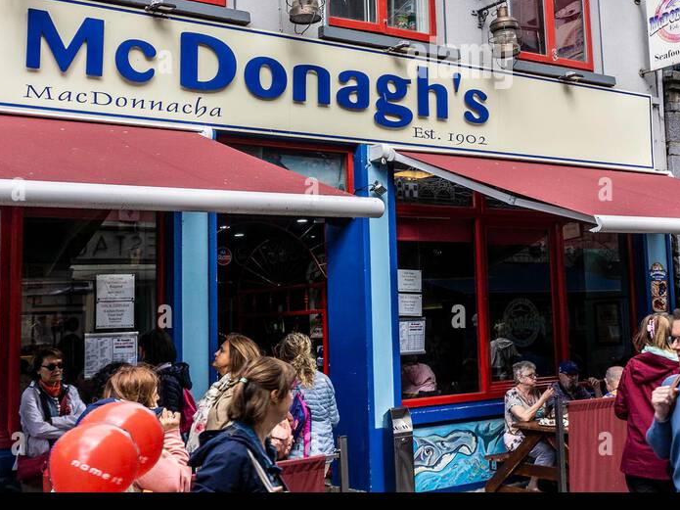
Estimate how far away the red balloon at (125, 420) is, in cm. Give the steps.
Edge pixels: (89, 410), (156, 463)
Real span ≈ 29.5 cm
Span in pixels = √((156 - 89)² + (463 - 410)²) = 85 px
Focal length ≈ 1080 px
Depth = focal length · real span / span in pixels = 1080 · 29.5 / 85 = 374.8 cm
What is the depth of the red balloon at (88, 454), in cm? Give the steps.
Edge pixels: (48, 461), (140, 461)
Real span ≈ 29.8 cm
Span in pixels = 140 - 48 = 92 px
Depth = focal length · real span / span in pixels = 1080 · 29.8 / 92 = 349.8 cm
